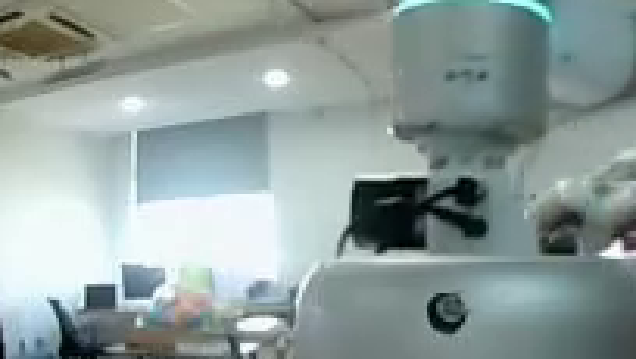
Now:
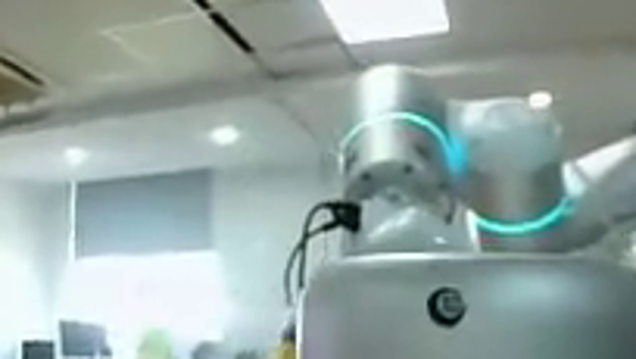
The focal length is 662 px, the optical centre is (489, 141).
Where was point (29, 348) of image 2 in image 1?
[92, 291]
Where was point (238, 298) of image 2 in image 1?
[292, 237]
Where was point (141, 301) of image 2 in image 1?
[200, 243]
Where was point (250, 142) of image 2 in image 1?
[301, 84]
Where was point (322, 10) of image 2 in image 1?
out of view
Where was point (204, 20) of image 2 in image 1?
out of view
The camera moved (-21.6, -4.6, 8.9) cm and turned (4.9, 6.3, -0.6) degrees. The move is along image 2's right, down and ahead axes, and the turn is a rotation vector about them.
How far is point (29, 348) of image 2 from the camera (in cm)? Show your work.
Match in image 1: (92, 291)
Lens distortion: too large to triangulate
Estimated depth ≈ 434.0 cm
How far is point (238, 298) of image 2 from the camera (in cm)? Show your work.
Match in image 1: (292, 237)
Lens distortion: too large to triangulate
Estimated depth ≈ 480.2 cm
